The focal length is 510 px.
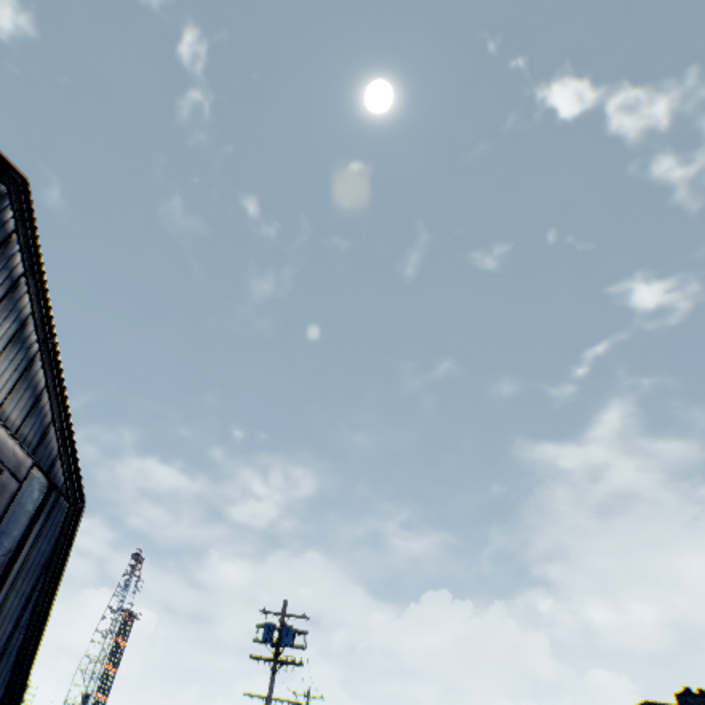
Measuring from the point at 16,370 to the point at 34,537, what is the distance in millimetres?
6557

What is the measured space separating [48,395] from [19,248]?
18.0 ft

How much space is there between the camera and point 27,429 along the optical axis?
17.4 meters

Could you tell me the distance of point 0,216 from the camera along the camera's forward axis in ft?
52.5

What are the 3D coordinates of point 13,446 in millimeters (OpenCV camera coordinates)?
(-11896, 3351, 16382)

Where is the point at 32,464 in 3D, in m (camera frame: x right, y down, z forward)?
(-11.90, 4.21, 17.39)

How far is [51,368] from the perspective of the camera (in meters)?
18.6

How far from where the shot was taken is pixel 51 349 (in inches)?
728

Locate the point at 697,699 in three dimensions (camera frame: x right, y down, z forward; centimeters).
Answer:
(1417, 1460, 2184)

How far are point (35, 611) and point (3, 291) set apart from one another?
1217cm

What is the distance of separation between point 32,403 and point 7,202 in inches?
276

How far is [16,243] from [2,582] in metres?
11.7

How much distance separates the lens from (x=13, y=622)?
16651 millimetres

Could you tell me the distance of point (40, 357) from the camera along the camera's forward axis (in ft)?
59.1

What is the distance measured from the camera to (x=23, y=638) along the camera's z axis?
17.1 metres

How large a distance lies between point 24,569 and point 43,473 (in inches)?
141

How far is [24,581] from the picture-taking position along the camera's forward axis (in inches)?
679

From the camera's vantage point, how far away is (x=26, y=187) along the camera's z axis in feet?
55.2
